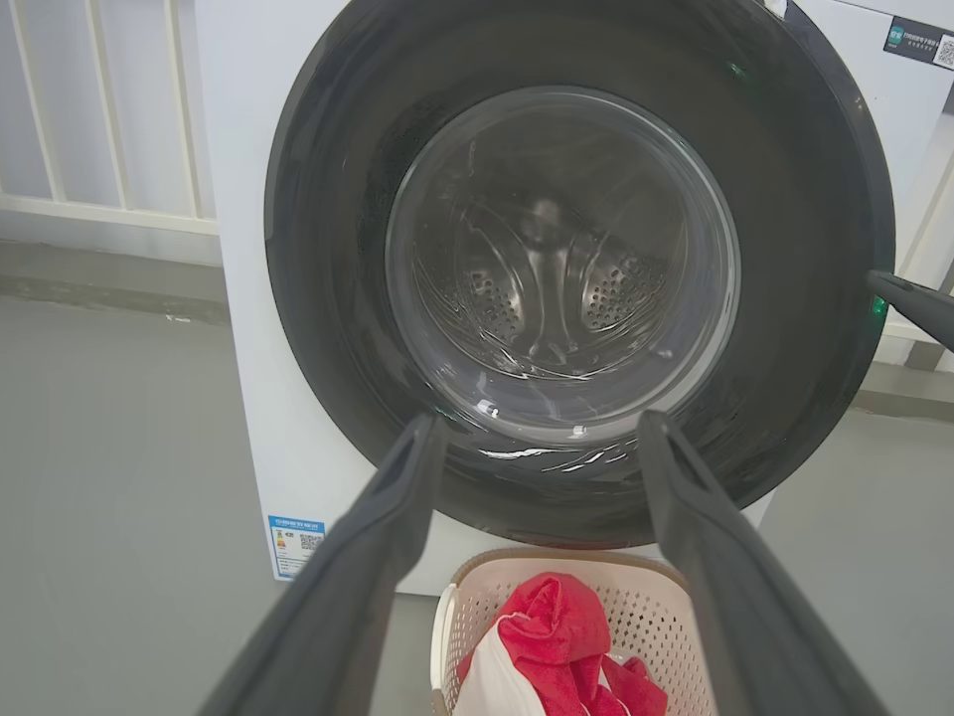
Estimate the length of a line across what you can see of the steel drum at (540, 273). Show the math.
Real size ≈ 32.2 cm
Opposite edges: (404, 347), (716, 180)
Size in the image = √((716 − 404)² + (347 − 180)²) = 354 px
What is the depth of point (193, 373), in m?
1.08
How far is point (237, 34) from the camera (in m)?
0.35
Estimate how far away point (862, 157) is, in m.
0.32
